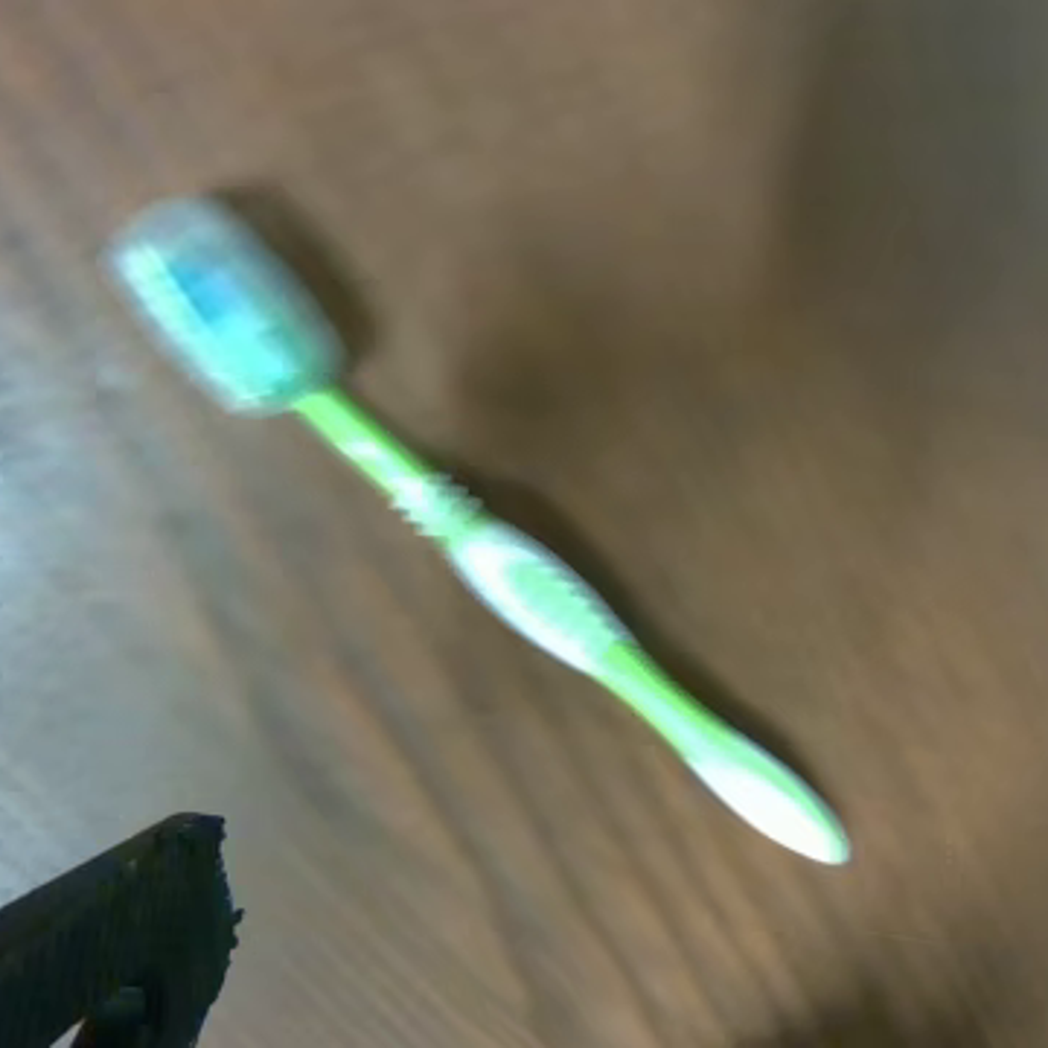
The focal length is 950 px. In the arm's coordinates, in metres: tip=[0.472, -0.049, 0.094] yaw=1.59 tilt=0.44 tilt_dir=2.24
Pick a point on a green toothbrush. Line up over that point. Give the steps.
Green toothbrush: at (237, 321)
Going straight down, the gripper lands at: (480, 603)
Error right in the picture ≈ -0.040 m
Error up in the picture ≈ 0.054 m
Picture right, in the arm's axes = (cos(yaw), sin(yaw)) = (cos(1.59), sin(1.59)) = (-0.019, 1.000)
Picture up, in the arm's axes = (-sin(yaw), cos(yaw)) = (-1.000, -0.019)
Move = error right · picture right + error up · picture up = -0.040 · (-0.019, 1.000) + 0.054 · (-1.000, -0.019) = (-0.053, -0.041) m
Target = tip + move = (0.472, -0.049) + (-0.053, -0.041) = (0.419, -0.090) m
Length of the move = √((-0.053)² + (-0.041)²) = 0.067 m
Lined up before the move (within 0.02 m)? 0.067 ≥ 0.02, so no
